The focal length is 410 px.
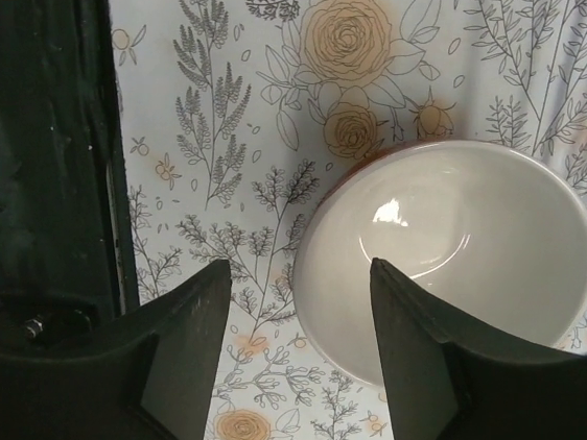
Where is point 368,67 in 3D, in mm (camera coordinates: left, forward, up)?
(-34, 185, 70)

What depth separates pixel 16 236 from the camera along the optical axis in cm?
23.7

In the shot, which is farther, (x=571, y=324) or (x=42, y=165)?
(x=42, y=165)

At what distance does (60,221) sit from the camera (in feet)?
0.76

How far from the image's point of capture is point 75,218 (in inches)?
9.06

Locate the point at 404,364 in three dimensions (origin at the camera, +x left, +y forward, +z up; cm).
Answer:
(-2.5, 9.2, -3.3)

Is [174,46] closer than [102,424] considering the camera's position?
No

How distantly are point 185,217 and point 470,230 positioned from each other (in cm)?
15.3

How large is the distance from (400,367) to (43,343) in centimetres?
25.1

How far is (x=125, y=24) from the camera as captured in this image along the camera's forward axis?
18.5cm

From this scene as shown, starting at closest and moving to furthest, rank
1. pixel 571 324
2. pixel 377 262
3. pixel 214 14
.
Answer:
pixel 377 262, pixel 571 324, pixel 214 14

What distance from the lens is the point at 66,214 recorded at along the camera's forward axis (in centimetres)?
23.0

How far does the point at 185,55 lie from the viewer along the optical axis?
0.19 meters

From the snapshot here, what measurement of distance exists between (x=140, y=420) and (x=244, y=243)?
0.16m

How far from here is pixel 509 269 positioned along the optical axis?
196mm

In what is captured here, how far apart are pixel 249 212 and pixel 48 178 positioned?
109mm

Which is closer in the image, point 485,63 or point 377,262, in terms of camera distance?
point 377,262

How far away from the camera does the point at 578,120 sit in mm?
188

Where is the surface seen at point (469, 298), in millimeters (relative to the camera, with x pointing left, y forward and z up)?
(-95, 219, -43)

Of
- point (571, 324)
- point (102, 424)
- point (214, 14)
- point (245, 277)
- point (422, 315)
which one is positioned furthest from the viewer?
point (245, 277)

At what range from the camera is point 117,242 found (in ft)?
0.77

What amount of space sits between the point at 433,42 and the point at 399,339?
0.14 metres

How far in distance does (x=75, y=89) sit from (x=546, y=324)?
0.24 meters
